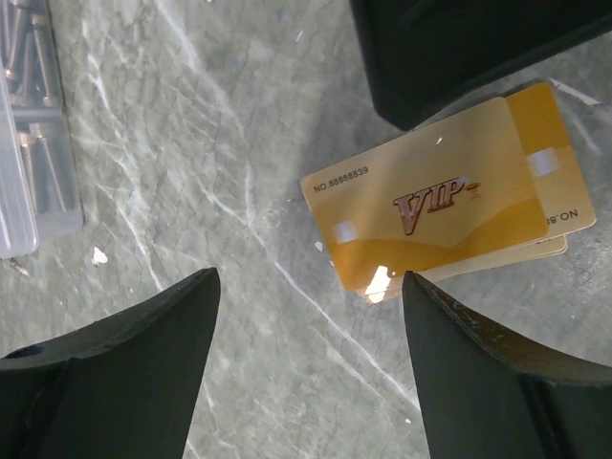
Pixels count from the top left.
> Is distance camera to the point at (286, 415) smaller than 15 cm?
Nope
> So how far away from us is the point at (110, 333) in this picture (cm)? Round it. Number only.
9
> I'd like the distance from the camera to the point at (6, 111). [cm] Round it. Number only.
19
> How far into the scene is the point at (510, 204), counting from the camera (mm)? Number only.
149
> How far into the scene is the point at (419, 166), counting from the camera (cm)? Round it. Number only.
16
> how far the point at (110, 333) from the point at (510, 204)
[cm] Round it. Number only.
14
